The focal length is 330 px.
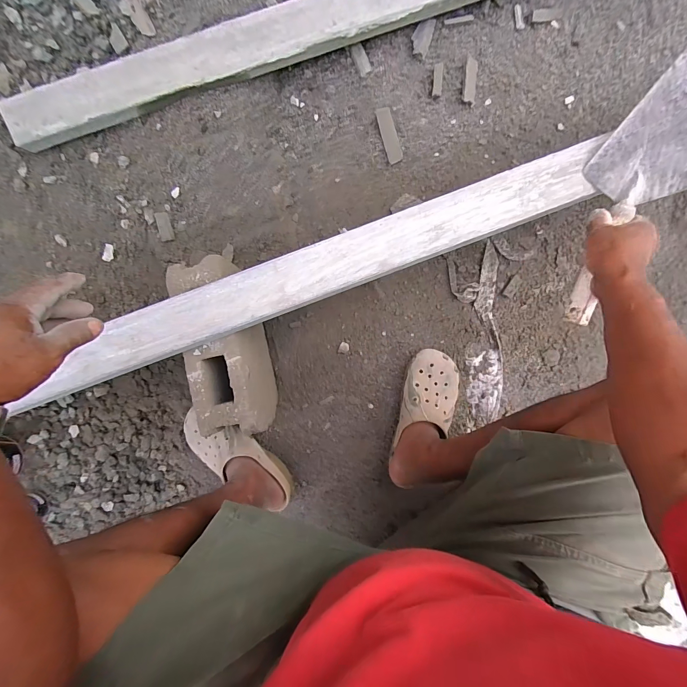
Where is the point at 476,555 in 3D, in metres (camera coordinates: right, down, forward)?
(0.162, 0.258, 0.403)

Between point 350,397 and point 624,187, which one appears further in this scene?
point 350,397

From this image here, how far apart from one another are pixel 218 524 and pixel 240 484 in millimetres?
213

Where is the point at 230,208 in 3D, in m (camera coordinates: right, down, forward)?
(-0.238, -0.285, 0.702)

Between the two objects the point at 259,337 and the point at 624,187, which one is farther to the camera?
the point at 259,337

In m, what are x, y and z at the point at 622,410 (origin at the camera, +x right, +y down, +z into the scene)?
(0.262, 0.063, 0.312)

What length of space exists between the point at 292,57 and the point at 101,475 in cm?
95.3

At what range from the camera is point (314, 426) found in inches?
28.57

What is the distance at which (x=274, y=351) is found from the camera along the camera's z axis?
72.3 cm

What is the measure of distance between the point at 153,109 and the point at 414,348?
28.58 inches

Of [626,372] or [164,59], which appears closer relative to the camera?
[626,372]

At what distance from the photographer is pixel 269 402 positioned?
2.109 feet

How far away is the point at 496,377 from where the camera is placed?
706 mm

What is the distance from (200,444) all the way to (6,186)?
69.3 centimetres

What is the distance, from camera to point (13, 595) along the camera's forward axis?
9.53 inches

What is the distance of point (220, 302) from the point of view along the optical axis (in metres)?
0.498

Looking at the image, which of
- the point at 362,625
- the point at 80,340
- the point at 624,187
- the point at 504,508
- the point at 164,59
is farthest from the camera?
the point at 164,59

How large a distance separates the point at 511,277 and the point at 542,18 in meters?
0.540

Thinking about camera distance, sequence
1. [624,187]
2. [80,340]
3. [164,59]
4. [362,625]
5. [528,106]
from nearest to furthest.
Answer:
[362,625]
[80,340]
[624,187]
[164,59]
[528,106]

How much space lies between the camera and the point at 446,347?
717mm

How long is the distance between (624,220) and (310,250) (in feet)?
1.373

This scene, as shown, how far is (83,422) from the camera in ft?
2.439

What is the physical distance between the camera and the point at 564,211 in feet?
2.298
